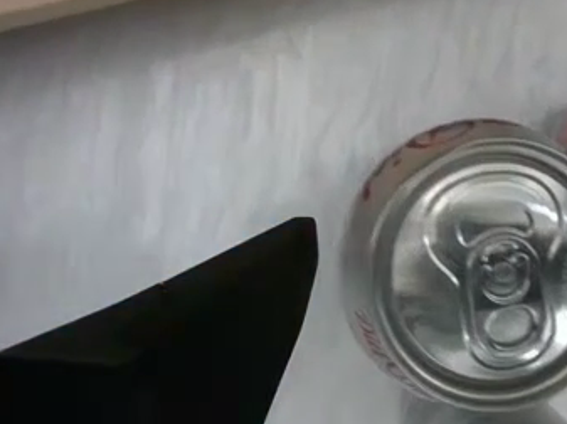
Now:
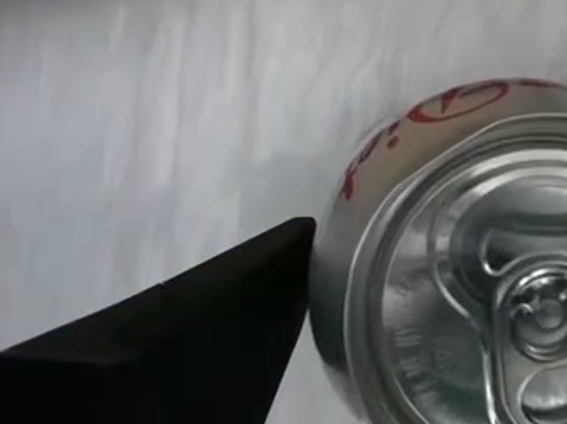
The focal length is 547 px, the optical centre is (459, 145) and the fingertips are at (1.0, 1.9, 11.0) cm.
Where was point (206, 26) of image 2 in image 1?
[235, 87]
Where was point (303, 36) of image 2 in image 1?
[314, 93]
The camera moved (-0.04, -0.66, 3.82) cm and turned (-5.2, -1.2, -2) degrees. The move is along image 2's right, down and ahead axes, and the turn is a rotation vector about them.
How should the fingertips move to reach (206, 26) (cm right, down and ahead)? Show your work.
In image 1: (235, 87)
Lens distortion: small
With the camera's turn undone = (235, 87) rotated by (5.2, 1.2, 2) degrees = (248, 29)
Shift in x = 248 - 206 = 42 px
Pixels from centre = 248 - 459 = -211 px
Depth = (focal length * move right - pixels from centre * move ahead) / shift = (547 * (-0.04) - (-211) * 3.82) / 42 = (-21.88 - (-806.02)) / 42 = 784.14 / 42 = 18.7 cm
Right of the camera = (x - centre x) * depth / focal length = (206 - 459) * 18.7 / 547 = -8.6 cm
Down from the camera = (y - centre y) * depth / focal length = (26 - 145) * 18.7 / 547 = -4.1 cm
Offset = (right, down, depth) - fingertips = (-8.6, -4.1, 18.7) - (1.0, 1.9, 11.0) = (-9.6, -6.0, 7.7) cm
Between the fingers? no
